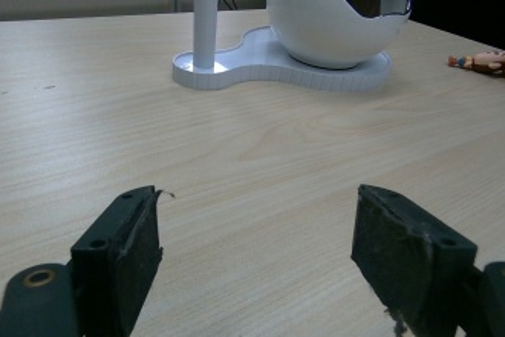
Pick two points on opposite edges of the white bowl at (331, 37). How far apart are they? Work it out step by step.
Actual size: about 11.0 cm
Edges: (276, 34), (397, 34)
Size in pixels = 397 - 276 = 121 px
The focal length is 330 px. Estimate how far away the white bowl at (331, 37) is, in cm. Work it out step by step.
Distance = focal length * actual size / size in pixels = 330 * 11.0 / 121 = 30.0 cm
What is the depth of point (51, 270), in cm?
6.7
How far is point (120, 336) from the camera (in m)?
0.071
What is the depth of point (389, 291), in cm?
8.2
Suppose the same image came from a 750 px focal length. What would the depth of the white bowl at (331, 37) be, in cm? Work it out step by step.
Distance = focal length * actual size / size in pixels = 750 * 11.0 / 121 = 68.2 cm
